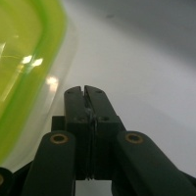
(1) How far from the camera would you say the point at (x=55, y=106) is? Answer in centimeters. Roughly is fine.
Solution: Measured from the camera, the point at (x=55, y=106) is 11 cm away.
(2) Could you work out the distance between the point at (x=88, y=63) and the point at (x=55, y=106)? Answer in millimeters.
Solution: The distance separating the point at (x=88, y=63) and the point at (x=55, y=106) is roughly 39 mm.
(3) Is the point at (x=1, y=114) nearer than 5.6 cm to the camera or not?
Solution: No.
